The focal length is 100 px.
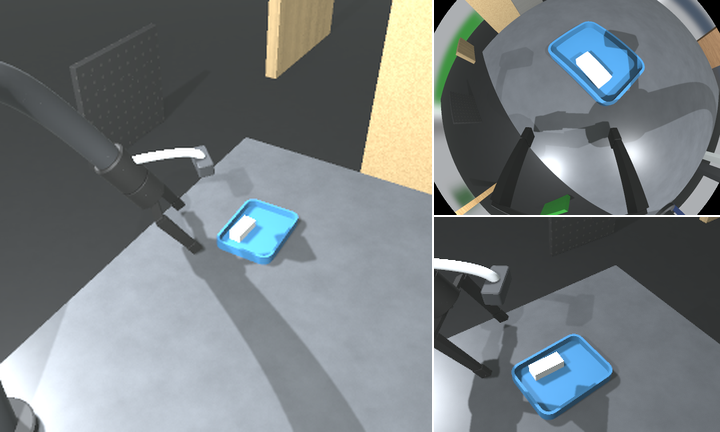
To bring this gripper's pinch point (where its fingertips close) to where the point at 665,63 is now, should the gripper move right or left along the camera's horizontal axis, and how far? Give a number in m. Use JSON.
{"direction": "right", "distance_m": 0.207}

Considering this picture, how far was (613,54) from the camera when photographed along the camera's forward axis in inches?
5.87

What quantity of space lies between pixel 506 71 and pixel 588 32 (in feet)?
0.594

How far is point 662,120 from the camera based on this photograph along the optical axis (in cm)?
14.0

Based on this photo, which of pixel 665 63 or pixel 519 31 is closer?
pixel 665 63

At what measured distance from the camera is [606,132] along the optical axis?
0.144 meters

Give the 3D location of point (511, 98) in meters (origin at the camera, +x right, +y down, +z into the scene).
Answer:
(-0.119, -0.017, 0.155)

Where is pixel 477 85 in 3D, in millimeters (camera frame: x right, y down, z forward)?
(-1780, -386, 1118)

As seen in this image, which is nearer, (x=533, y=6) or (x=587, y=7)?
(x=587, y=7)

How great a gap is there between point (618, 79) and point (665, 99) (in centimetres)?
11.1

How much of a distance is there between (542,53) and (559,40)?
3.9 centimetres

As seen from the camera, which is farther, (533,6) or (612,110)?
(533,6)

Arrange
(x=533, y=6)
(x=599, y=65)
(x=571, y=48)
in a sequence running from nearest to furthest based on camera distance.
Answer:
(x=599, y=65) → (x=571, y=48) → (x=533, y=6)

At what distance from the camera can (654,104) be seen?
0.469 ft

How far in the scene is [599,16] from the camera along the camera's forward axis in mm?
161

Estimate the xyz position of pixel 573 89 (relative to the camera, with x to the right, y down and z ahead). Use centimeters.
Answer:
(-0.5, -2.8, 15.1)

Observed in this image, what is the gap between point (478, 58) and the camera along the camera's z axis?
3.854 feet

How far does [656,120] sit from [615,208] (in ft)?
0.692

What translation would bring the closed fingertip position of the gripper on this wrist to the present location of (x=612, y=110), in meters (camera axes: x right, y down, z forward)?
(0.064, -0.033, 0.011)

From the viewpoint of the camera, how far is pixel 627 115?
14.4cm

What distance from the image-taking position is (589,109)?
148 mm

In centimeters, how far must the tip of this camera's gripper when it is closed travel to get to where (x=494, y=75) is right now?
20.6

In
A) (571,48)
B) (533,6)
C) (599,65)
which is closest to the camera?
(599,65)

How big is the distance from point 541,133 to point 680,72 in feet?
1.122

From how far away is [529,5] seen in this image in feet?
2.372
